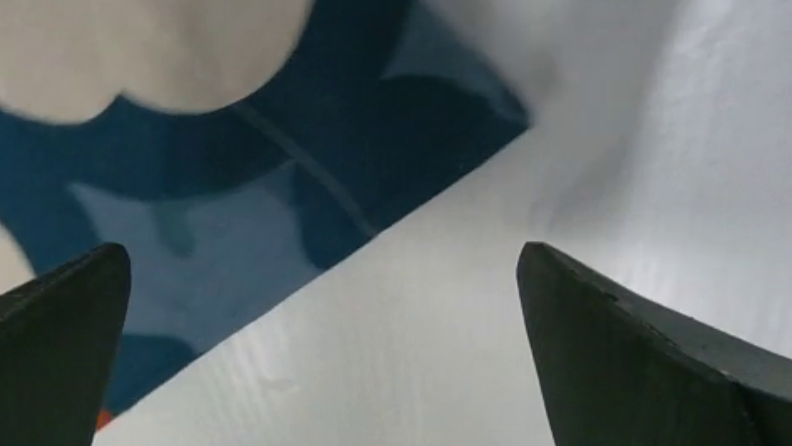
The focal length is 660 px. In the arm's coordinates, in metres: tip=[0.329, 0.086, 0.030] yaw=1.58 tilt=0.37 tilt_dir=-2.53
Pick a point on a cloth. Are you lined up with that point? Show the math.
Cloth: pixel (305, 145)
Going straight down, the gripper lands at: (335, 217)
Offset right in the image ≈ -0.008 m
Offset up in the image ≈ 0.020 m
Image right, in the arm's axes = (cos(yaw), sin(yaw)) = (cos(1.58), sin(1.58)) = (-0.009, 1.000)
Image up, in the arm's axes = (-sin(yaw), cos(yaw)) = (-1.000, -0.009)
Move = offset right · image right + offset up · image up = -0.008 · (-0.009, 1.000) + 0.020 · (-1.000, -0.009) = (-0.020, -0.008) m
New position = tip + move = (0.329, 0.086) + (-0.020, -0.008) = (0.309, 0.078) m
Distance to move = √((-0.020)² + (-0.008)²) = 0.022 m
Lined up (within 0.02 m)? 0.022 ≥ 0.02, so no
